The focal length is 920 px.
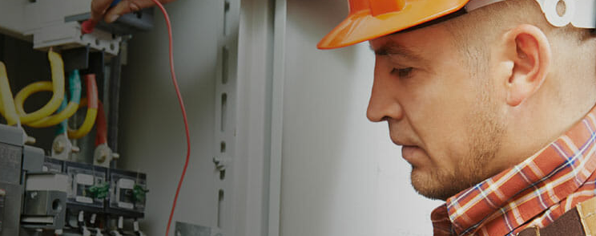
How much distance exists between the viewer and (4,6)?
159cm

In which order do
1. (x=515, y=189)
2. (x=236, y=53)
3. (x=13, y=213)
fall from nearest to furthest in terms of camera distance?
(x=515, y=189) → (x=13, y=213) → (x=236, y=53)

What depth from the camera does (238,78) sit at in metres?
1.48

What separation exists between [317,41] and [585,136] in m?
0.66

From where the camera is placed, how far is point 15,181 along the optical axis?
1338 millimetres

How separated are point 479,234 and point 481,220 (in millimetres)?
23

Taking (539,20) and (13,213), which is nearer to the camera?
(539,20)

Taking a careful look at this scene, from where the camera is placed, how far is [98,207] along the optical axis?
60.0 inches

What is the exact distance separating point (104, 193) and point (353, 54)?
51 centimetres

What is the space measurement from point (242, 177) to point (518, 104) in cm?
55

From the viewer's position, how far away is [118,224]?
1.58 m

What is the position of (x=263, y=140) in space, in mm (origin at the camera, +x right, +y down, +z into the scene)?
(-56, 37, 1494)

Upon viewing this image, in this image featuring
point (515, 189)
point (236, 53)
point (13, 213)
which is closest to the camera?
point (515, 189)

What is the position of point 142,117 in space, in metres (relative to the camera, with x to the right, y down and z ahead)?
(-0.29, 0.00, 1.71)

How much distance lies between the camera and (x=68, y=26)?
1555mm

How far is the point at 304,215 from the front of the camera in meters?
1.52

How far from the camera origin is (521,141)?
3.46 feet

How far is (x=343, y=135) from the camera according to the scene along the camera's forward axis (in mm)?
1619

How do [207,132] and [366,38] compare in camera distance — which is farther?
[207,132]

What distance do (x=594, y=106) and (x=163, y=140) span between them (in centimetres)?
83

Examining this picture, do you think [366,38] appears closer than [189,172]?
Yes

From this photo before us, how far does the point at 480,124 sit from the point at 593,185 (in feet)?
0.46

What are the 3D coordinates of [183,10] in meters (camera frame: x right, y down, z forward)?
(-0.21, -0.20, 1.68)
